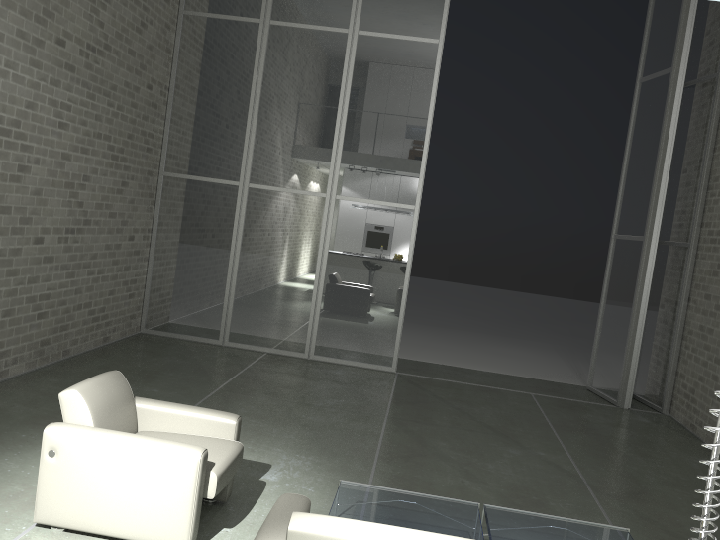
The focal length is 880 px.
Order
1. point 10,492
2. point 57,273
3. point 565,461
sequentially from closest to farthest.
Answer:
point 10,492 → point 565,461 → point 57,273

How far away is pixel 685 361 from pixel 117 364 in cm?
632

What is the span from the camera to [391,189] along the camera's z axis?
417 inches

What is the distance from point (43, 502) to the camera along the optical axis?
436 centimetres

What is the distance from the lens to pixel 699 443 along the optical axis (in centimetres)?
905

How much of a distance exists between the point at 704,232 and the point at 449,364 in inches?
146

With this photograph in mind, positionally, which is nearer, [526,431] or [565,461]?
[565,461]

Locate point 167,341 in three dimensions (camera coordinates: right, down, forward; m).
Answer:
(-2.34, 0.87, 10.60)

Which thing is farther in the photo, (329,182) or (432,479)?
(329,182)

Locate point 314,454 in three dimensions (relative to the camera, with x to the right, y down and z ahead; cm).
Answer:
(-34, 138, 654)

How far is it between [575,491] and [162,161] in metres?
6.57

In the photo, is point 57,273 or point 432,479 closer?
point 432,479

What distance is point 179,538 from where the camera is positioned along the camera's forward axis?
4313mm

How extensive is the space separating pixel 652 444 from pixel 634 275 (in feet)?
8.34

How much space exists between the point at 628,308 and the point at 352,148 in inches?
150

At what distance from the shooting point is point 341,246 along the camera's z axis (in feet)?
35.0

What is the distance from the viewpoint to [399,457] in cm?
681

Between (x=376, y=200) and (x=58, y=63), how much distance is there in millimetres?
4222

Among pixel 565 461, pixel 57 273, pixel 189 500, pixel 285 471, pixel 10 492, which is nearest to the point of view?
pixel 189 500

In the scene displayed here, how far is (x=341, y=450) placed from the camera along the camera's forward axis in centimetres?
676

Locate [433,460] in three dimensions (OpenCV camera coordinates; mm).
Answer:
(571, 1486, 6865)

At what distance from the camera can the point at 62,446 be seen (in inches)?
171

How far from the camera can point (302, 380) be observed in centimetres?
932
